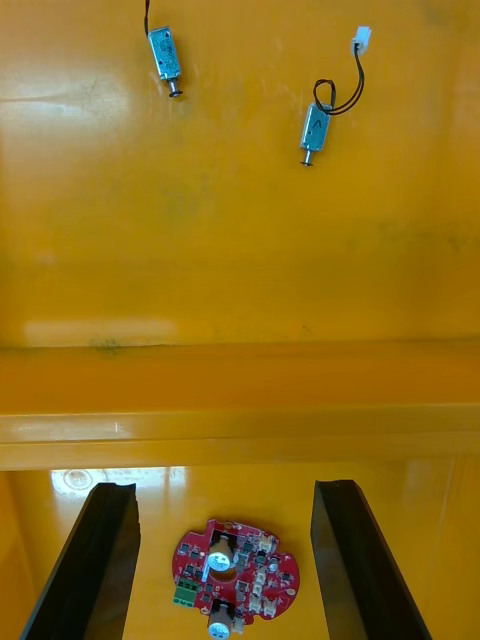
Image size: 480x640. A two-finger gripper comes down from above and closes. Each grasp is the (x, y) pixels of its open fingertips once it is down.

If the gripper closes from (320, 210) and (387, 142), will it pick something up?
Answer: No

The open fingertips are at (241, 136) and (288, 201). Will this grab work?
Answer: No

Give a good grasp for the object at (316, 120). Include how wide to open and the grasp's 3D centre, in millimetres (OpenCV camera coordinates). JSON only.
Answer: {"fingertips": [[279, 127], [341, 144]], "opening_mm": 33, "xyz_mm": [41, -88, 198]}

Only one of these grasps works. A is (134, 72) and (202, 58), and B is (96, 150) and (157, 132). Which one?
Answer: A

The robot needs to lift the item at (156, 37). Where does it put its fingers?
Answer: [[137, 76], [202, 57]]

